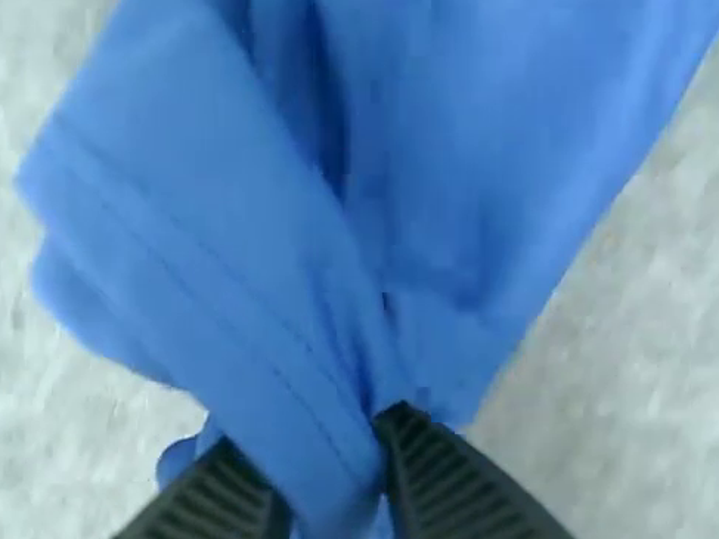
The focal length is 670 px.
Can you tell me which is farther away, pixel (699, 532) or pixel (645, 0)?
pixel (699, 532)

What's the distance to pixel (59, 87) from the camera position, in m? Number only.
0.200

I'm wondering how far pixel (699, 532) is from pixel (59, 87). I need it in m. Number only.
0.229

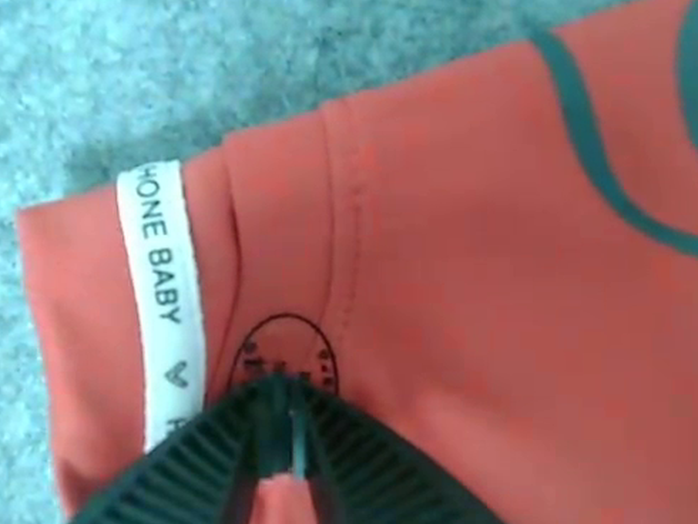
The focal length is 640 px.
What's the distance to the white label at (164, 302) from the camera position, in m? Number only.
0.113

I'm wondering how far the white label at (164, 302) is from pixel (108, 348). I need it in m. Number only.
0.014

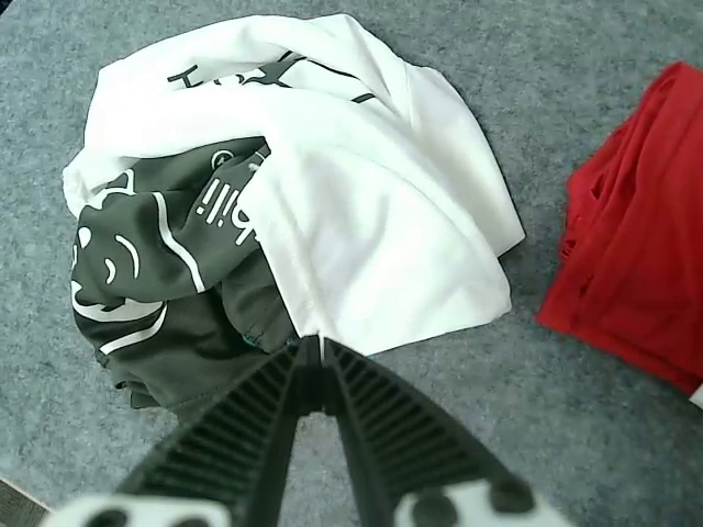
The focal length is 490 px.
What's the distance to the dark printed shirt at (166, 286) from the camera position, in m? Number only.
0.204

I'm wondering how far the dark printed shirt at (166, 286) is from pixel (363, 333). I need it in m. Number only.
0.096

